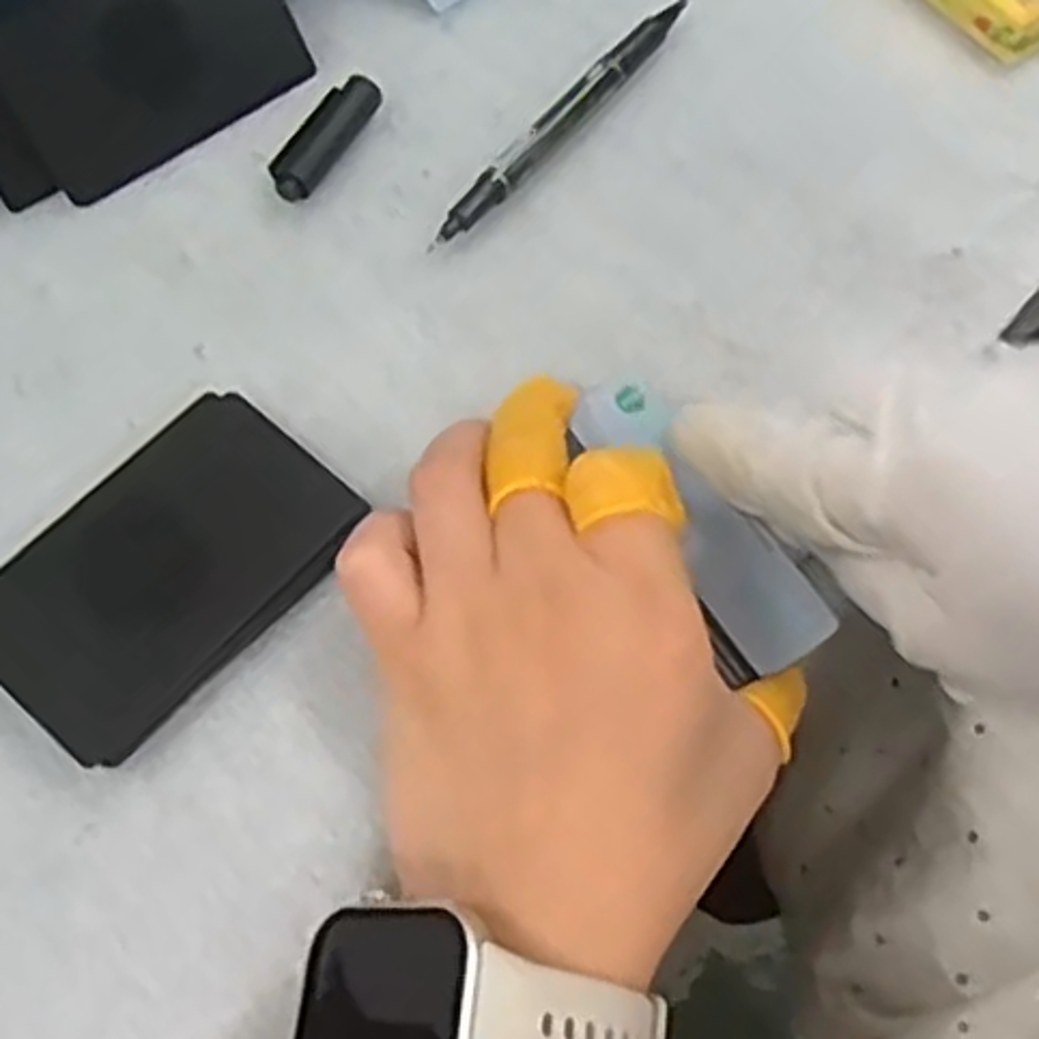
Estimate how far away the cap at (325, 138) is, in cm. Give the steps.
Opposite edges: (371, 80), (278, 194)
Real size ≈ 4.3 cm
Apparent size = √((371 - 278)² + (194 - 80)²) = 147 px
Focal length ≈ 1240 px
Depth = focal length · real size / apparent size = 1240 · 4.3 / 147 = 36.3 cm
